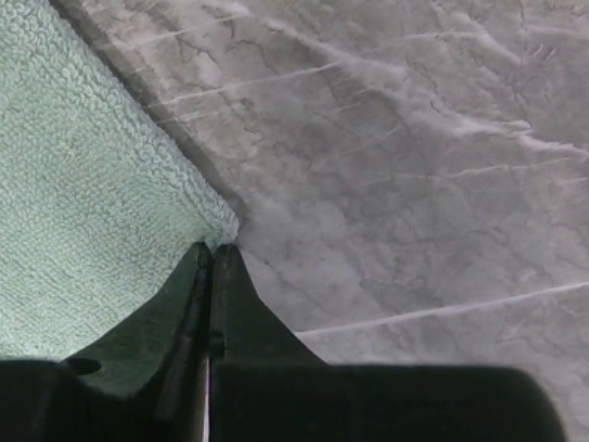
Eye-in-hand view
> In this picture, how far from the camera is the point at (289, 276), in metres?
Estimated at 0.158 metres.
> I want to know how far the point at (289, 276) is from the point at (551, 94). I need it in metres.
roughly 0.076 metres
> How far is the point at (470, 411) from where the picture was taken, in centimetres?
That's 3.4 centimetres.
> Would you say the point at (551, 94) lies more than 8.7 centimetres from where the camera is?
yep
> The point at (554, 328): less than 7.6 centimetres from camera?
nope
